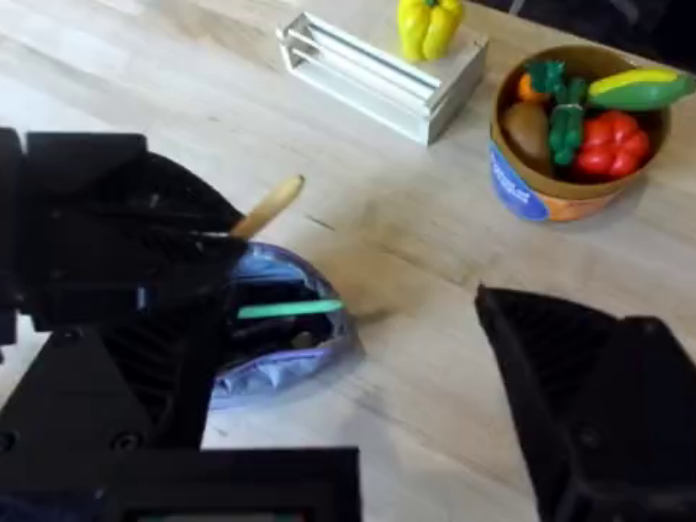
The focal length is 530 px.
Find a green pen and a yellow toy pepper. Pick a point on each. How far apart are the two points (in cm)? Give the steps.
Green pen: at (328, 305), depth ≈ 42.4 cm
Yellow toy pepper: at (425, 34), depth ≈ 47.2 cm
Offset across the image ≈ 25.2 cm
Depth offset = 47.2 - 42.4 = 4.8 cm
Distance = √(offset across the image² + depth offset²) = √(25.2² + 4.8²) = 25.7 cm
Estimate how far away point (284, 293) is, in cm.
44.9
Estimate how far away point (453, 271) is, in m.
0.493
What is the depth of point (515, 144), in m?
0.427
